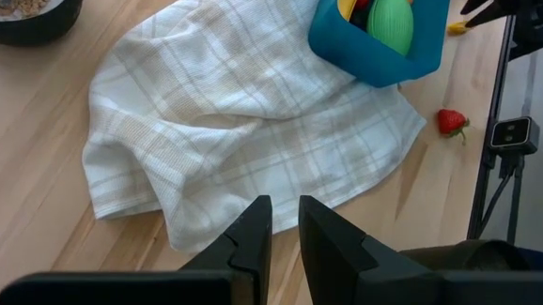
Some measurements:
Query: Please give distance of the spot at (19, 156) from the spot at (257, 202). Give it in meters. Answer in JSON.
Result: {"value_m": 0.218}
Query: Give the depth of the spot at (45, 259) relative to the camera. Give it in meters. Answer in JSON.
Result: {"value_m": 0.212}
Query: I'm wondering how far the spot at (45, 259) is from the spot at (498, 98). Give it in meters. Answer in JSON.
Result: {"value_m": 0.624}
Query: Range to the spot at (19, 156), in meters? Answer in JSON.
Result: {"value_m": 0.217}
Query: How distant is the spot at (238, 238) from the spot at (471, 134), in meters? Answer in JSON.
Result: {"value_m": 0.486}
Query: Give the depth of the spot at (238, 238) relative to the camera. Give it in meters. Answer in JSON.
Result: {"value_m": 0.071}
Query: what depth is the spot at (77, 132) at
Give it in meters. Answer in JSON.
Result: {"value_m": 0.236}
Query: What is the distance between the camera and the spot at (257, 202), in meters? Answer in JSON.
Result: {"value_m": 0.099}
